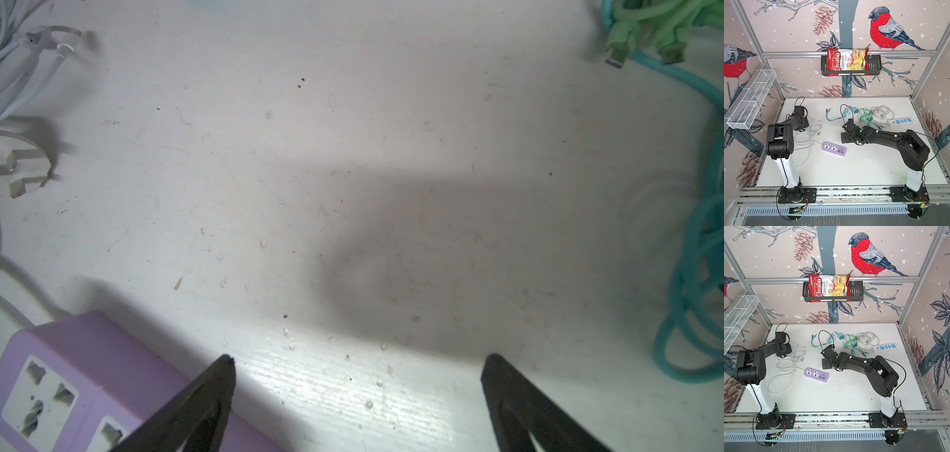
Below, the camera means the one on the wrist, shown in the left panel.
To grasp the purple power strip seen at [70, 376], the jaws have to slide left.
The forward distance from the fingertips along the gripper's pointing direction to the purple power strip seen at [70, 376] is 1.7cm.
